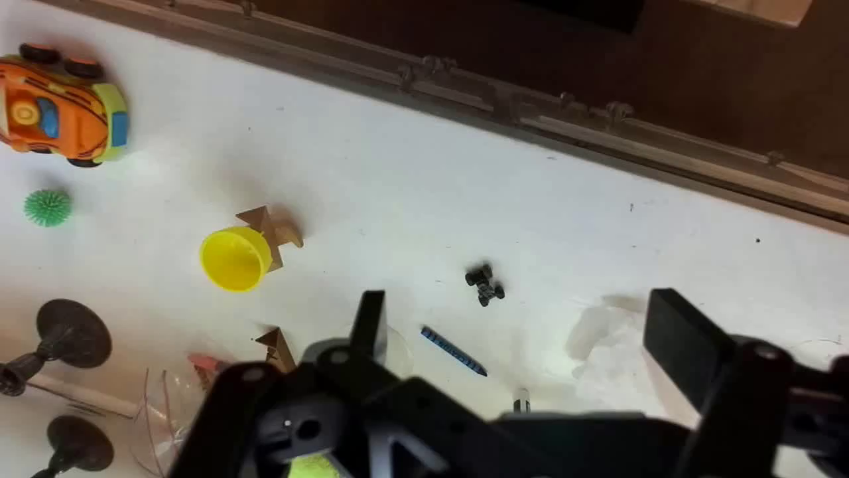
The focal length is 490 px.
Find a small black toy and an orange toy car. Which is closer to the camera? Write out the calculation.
Small black toy: at (484, 284), depth ≈ 47.1 cm
Orange toy car: at (65, 112), depth ≈ 41.6 cm
Comparison: 41.6 < 47.1
Closer to the camera: orange toy car
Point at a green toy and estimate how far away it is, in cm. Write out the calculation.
Position in the image: (48, 207)
Opposite edges: (46, 188), (50, 227)
Apparent size = √((50 − 46)² + (227 − 188)²) = 39 px
Physical size ≈ 4.0 cm
Distance = focal length × physical size ÷ apparent size = 490 × 4.0 ÷ 39 = 50.3 cm
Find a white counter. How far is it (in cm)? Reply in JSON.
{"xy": [412, 186], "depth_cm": 45.7}
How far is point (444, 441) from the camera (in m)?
0.081
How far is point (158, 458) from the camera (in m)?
0.598
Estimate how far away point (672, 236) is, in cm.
43.7
